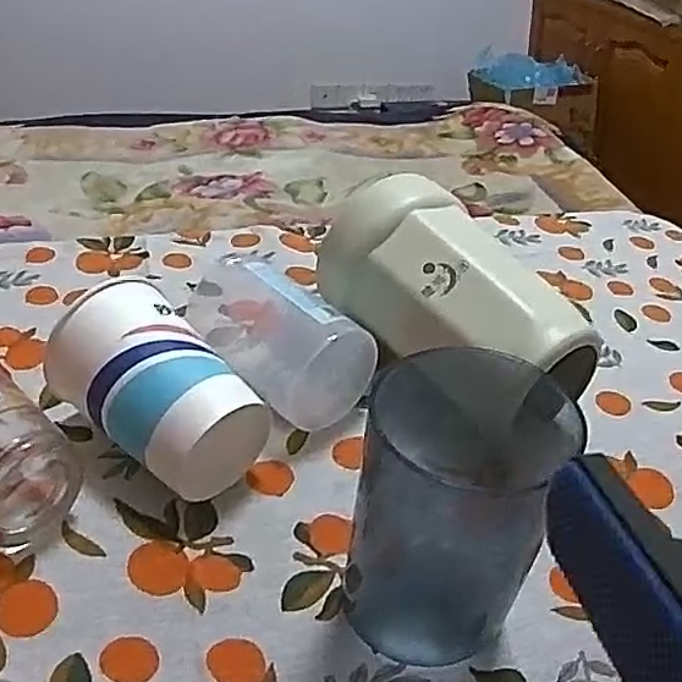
Question: To grasp the striped white cup at pixel column 126, row 356, what opening width is needed?
Answer: 5.5 centimeters

Question: Is it the striped white cup at pixel column 126, row 356 or the blue translucent cup at pixel column 473, row 433 that's farther from the camera?
Answer: the striped white cup

Question: Could you work out the distance between the blue translucent cup at pixel column 473, row 433 and the striped white cup at pixel column 126, row 356?
Answer: 15.1 centimeters

Question: What length does the striped white cup at pixel column 126, row 356 have?
Answer: 10.1 centimeters

